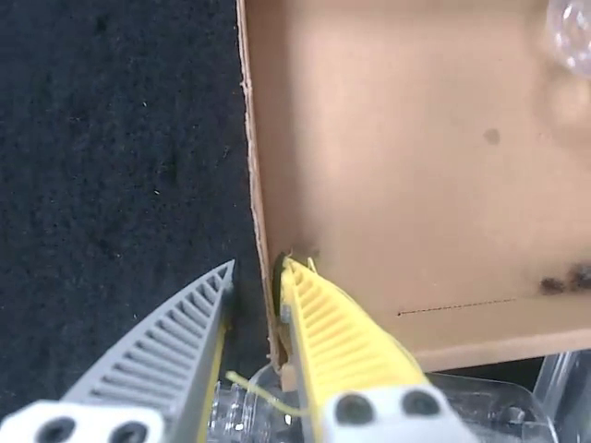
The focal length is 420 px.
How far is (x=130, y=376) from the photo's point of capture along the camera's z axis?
8.7cm

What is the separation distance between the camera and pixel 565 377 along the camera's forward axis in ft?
0.524

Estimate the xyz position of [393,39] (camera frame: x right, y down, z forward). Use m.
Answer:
(0.043, -0.069, 0.165)

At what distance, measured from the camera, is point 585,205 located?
0.163 m

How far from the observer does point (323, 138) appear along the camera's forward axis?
160mm

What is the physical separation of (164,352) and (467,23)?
0.163 meters

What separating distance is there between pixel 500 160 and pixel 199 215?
118 millimetres

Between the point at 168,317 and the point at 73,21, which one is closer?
the point at 168,317

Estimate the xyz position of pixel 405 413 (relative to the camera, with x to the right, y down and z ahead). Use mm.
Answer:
(22, 36, 77)

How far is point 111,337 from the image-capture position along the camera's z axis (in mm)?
156

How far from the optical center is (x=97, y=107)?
0.551 ft

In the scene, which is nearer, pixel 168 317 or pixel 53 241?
pixel 168 317

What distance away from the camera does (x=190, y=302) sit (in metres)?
0.113

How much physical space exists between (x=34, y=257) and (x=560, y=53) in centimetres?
22.1

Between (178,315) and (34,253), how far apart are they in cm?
8.6

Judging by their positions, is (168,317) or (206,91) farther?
(206,91)

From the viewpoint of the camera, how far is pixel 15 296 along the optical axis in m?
0.156

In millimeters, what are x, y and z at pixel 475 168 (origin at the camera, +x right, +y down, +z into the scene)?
(73, -18, 161)

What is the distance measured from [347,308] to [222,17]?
0.133m

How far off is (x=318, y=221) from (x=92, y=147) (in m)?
0.093

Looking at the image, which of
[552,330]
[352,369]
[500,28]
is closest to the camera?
[352,369]

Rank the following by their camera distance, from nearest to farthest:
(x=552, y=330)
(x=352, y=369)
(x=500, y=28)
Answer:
(x=352, y=369), (x=552, y=330), (x=500, y=28)

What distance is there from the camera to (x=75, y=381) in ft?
0.506
